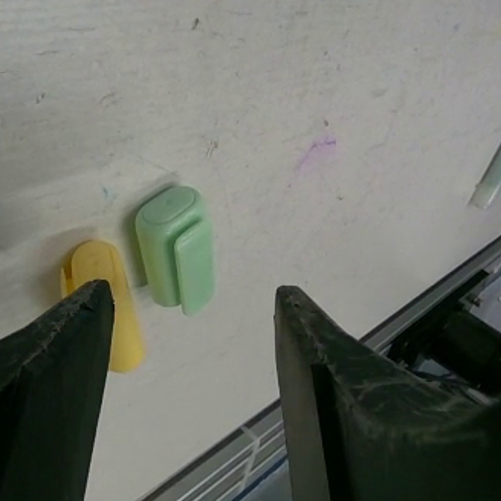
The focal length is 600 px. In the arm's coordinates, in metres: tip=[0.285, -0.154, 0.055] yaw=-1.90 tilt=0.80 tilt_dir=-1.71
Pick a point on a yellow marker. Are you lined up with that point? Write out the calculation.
Yellow marker: pixel (96, 261)
Where the gripper would land if it went straight down: (89, 217)
Error right in the picture ~ -0.005 m
Error up in the picture ~ -0.006 m
Picture right, in the arm's axes = (cos(yaw), sin(yaw)) = (cos(-1.90), sin(-1.90)) = (-0.323, -0.946)
Picture up, in the arm's axes = (-sin(yaw), cos(yaw)) = (0.946, -0.323)
Move = error right * picture right + error up * picture up = -0.005 * (-0.323, -0.946) + (-0.006) * (0.946, -0.323) = (-0.004, 0.007) m
Target = tip + move = (0.285, -0.154) + (-0.004, 0.007) = (0.281, -0.147) m
Distance to move = sqrt((-0.004)**2 + 0.007**2) = 0.008 m
Lined up (within 0.02 m)? 0.008 < 0.02, so yes
